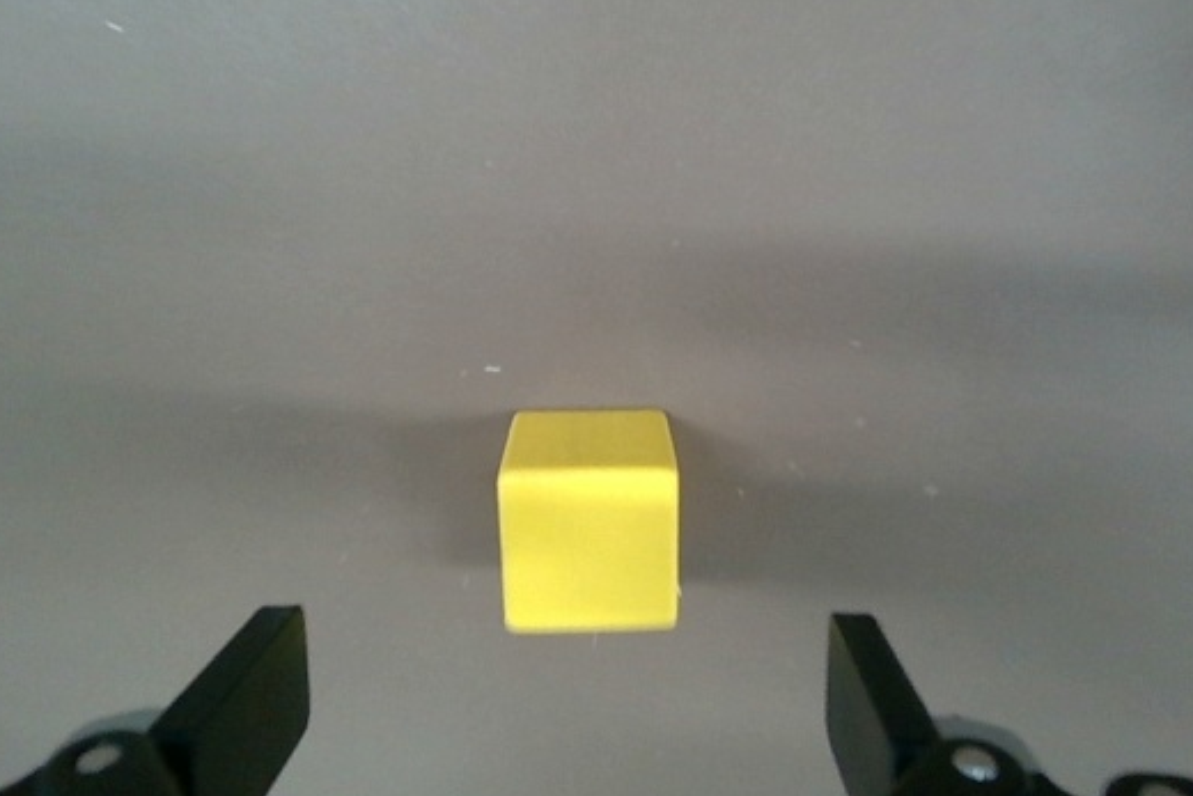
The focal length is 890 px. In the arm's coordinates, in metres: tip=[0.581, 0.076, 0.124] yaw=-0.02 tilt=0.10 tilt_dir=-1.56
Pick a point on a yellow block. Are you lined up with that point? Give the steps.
Yellow block: at (590, 478)
Spot straight below the gripper: (591, 456)
Error right in the picture ≈ 0.000 m
Error up in the picture ≈ -0.003 m
Picture right, in the arm's axes = (cos(yaw), sin(yaw)) = (cos(-0.02), sin(-0.02)) = (1.000, -0.020)
Picture up, in the arm's axes = (-sin(yaw), cos(yaw)) = (0.020, 1.000)
Move = error right × picture right + error up × picture up = 0.000 × (1.000, -0.020) + (-0.003) × (0.020, 1.000) = (0.000, -0.003) m
Target = tip + move = (0.581, 0.076) + (0.000, -0.003) = (0.581, 0.073) m
Distance to move = √(0.000² + (-0.003)²) = 0.003 m
Lined up (within 0.02 m)? 0.003 < 0.02, so yes
